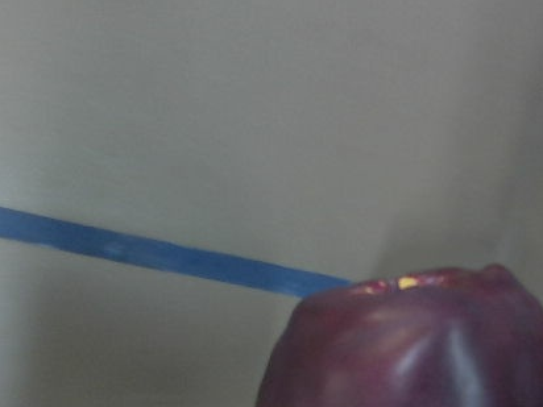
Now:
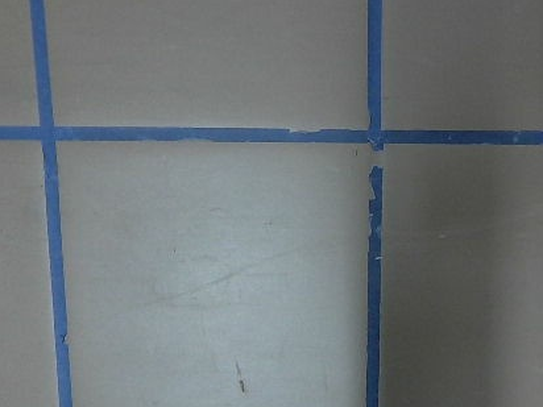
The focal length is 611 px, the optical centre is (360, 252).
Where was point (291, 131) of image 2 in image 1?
out of view
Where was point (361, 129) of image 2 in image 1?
out of view
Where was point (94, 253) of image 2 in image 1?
out of view
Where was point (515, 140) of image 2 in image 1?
[118, 251]
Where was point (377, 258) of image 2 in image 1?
out of view
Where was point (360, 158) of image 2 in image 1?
out of view
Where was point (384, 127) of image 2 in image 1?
out of view
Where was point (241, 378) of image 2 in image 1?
out of view
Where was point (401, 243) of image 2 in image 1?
out of view
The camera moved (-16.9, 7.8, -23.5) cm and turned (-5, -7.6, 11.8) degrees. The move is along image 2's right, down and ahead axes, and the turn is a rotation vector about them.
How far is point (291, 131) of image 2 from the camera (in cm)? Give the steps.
Match in image 1: out of view, so can't triangulate
Estimated depth ≈ 44.6 cm
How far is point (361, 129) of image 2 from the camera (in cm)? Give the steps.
Match in image 1: out of view, so can't triangulate
Estimated depth ≈ 44.7 cm
